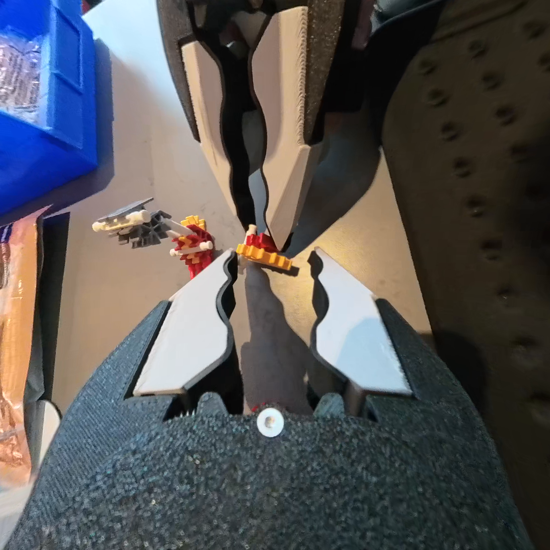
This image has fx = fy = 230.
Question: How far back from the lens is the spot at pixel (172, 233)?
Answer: It's about 159 mm away.

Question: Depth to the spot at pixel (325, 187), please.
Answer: Approximately 158 mm.

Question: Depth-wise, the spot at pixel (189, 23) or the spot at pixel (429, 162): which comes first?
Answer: It's the spot at pixel (189, 23).

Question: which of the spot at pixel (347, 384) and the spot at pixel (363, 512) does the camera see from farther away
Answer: The spot at pixel (347, 384) is deeper.

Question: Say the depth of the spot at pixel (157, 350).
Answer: Close to 72 mm.

